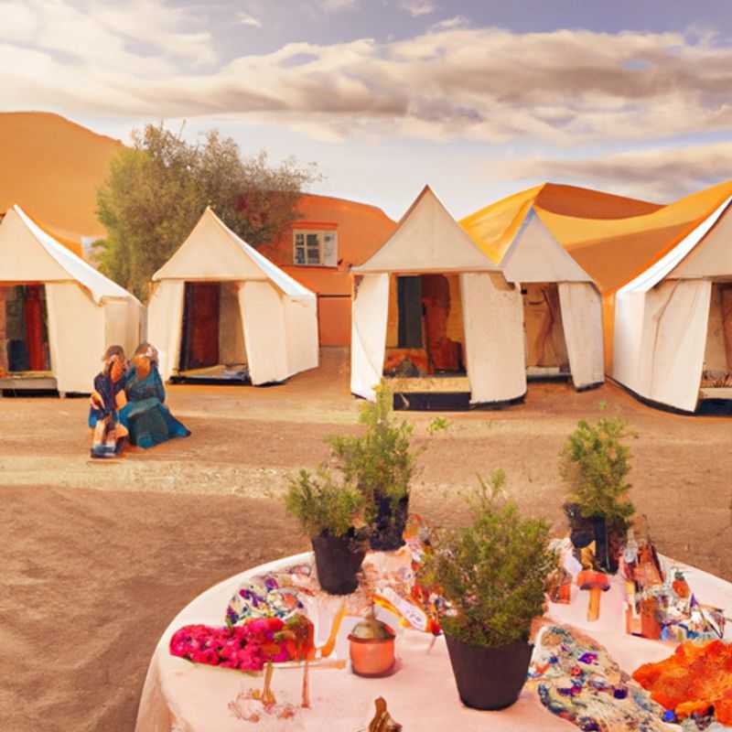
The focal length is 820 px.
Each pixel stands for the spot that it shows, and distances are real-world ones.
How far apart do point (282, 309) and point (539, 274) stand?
4355mm

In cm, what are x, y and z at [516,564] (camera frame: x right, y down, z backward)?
(48, 63, -261)

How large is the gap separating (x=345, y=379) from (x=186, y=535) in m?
9.47

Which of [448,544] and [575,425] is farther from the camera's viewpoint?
[575,425]

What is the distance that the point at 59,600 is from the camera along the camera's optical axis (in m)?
4.54

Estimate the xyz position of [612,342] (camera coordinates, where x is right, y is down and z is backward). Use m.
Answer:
(4.48, -0.42, -14.96)

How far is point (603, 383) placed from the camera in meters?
13.7

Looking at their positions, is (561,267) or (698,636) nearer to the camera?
(698,636)

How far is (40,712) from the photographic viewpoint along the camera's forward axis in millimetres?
3418

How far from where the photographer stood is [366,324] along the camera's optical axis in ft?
38.2

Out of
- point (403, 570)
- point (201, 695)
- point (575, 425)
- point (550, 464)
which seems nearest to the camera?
point (201, 695)

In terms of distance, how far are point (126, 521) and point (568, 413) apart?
6797 mm

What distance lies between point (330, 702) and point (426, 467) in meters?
5.16

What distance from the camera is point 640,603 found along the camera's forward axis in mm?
3336

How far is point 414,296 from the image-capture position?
14.0m

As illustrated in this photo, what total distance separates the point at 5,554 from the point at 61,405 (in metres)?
7.00

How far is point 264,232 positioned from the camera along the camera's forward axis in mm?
21344

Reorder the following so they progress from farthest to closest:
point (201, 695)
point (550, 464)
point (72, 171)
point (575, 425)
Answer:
point (72, 171), point (575, 425), point (550, 464), point (201, 695)

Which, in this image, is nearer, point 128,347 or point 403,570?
point 403,570

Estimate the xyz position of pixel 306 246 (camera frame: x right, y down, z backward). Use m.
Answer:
(-1.58, -3.20, -22.05)

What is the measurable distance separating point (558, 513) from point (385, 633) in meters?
3.50

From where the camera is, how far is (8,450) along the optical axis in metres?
8.52

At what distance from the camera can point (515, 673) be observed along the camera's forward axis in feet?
8.51
